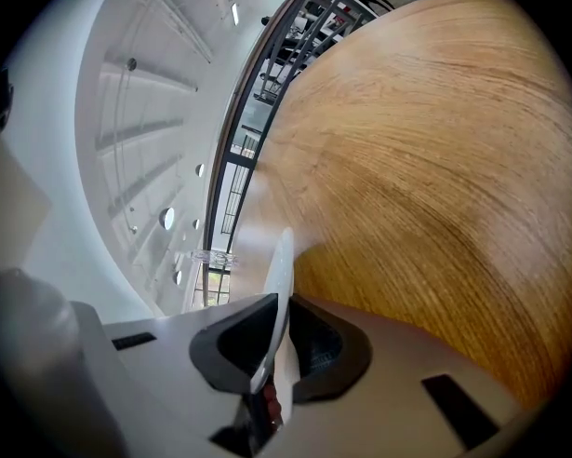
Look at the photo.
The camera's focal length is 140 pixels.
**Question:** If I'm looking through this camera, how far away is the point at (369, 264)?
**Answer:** 8.7 centimeters

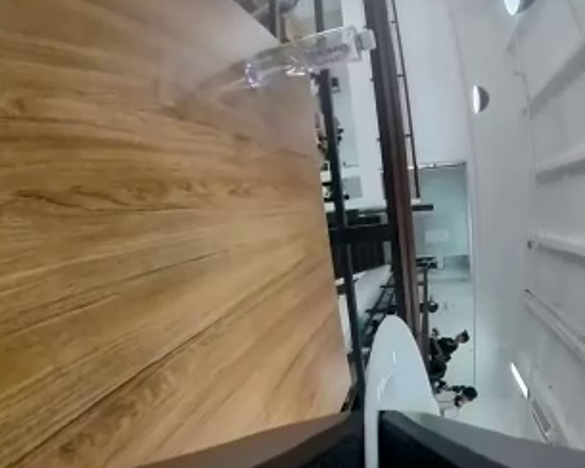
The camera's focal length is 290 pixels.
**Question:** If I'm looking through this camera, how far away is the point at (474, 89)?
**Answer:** 401.2 centimeters

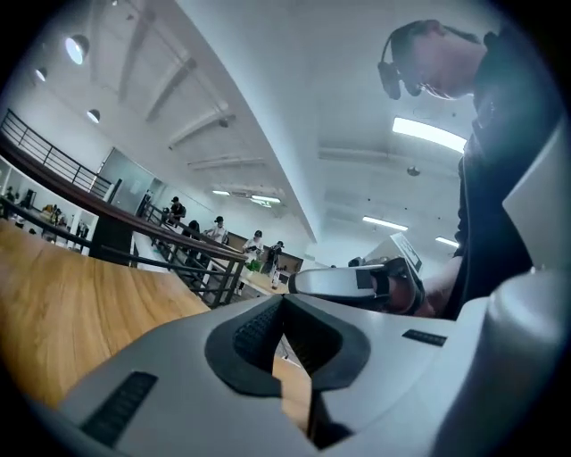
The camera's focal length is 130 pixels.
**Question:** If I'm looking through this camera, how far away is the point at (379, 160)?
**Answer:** 196.0 centimeters

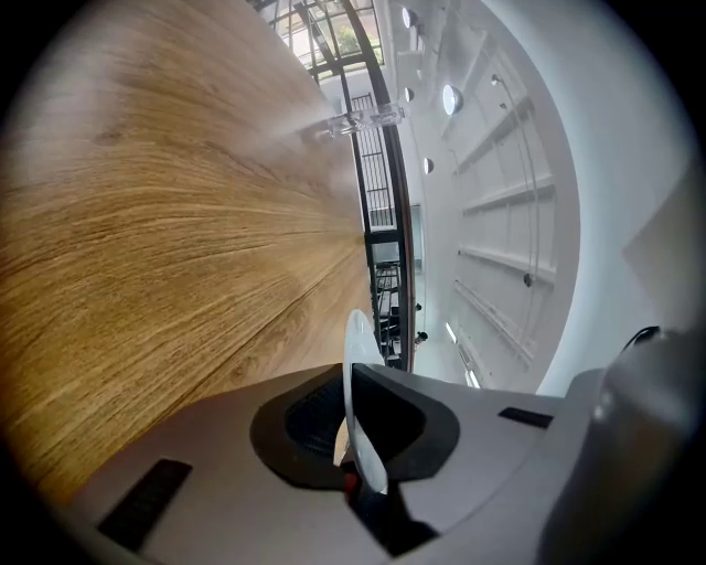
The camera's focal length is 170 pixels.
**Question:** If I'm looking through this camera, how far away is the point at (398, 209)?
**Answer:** 70.8 centimeters

